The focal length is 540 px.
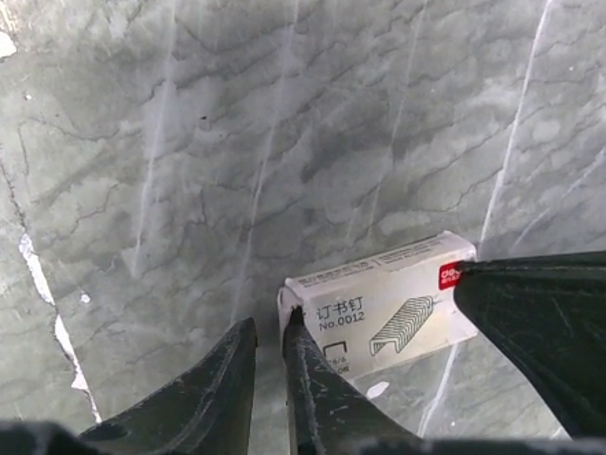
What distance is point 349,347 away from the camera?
0.148 m

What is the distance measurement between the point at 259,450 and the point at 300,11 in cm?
12.8

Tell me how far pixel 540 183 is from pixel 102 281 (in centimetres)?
13.7

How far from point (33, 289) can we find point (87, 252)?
1.6cm

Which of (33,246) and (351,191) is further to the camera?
(351,191)

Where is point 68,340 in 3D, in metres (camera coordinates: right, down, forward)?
(-0.062, 0.030, 0.137)

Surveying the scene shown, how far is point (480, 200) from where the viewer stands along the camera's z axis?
0.170 m

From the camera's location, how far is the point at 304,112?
0.471 ft

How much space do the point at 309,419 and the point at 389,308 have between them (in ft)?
0.243

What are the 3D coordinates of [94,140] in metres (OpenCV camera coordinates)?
(-0.049, -0.020, 0.128)

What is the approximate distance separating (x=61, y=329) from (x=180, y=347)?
32 millimetres

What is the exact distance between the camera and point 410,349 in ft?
0.516

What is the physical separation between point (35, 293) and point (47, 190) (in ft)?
0.087

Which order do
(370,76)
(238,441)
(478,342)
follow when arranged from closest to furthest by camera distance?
(238,441) → (370,76) → (478,342)

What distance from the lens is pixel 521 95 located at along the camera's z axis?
0.165m

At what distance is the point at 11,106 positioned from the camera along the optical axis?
0.120 meters

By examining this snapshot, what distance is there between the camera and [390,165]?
156mm

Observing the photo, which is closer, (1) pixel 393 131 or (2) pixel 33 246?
(2) pixel 33 246

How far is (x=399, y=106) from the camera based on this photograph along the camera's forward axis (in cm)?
15.2

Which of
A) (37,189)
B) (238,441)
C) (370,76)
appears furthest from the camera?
(370,76)

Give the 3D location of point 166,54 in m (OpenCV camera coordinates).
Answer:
(-0.032, -0.041, 0.129)

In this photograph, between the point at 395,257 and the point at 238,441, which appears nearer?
the point at 238,441

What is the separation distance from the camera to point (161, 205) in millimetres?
137
